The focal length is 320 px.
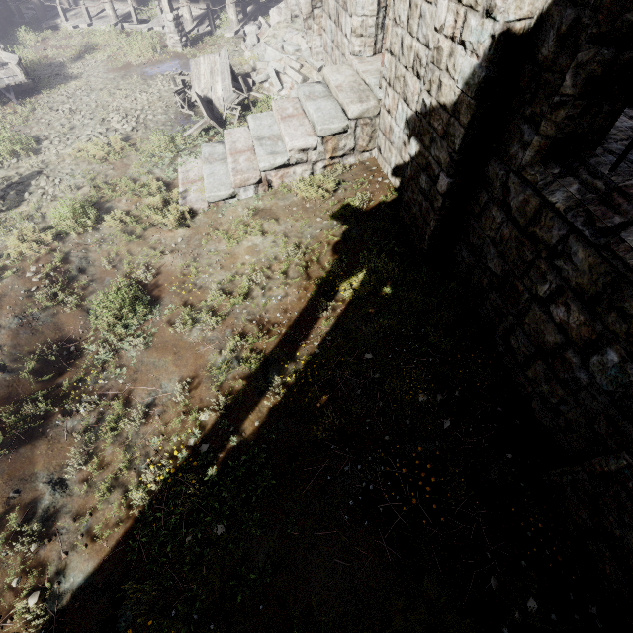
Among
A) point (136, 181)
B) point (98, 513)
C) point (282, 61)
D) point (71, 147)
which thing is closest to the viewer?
point (98, 513)

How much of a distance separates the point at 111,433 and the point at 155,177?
6.90m

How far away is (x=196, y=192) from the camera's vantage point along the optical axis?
830cm

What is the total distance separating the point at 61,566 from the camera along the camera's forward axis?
14.0ft

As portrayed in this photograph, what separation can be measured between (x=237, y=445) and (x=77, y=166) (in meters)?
9.59

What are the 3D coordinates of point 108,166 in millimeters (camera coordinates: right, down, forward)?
(-6018, -4331, 9148)

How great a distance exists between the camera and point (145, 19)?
1636cm

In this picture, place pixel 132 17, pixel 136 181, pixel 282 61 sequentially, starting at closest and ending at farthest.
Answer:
1. pixel 136 181
2. pixel 282 61
3. pixel 132 17

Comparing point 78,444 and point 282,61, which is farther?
point 282,61

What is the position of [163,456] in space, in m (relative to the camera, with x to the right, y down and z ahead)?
(-2.39, 2.19, 4.95)

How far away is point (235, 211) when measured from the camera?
26.1ft

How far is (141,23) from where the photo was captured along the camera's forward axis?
16.0 metres

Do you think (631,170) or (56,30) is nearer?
(631,170)

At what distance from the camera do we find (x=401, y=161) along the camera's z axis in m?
6.71

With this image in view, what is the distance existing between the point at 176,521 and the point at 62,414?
2.93 m

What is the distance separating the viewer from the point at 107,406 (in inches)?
222

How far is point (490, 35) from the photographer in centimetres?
330

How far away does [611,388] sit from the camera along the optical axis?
10.4 feet

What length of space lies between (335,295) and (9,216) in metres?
8.65

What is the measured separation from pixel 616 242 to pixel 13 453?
8334 millimetres

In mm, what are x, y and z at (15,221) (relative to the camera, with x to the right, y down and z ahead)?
(-7449, -2361, 7828)

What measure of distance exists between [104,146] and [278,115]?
5.45 m

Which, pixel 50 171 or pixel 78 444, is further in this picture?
pixel 50 171
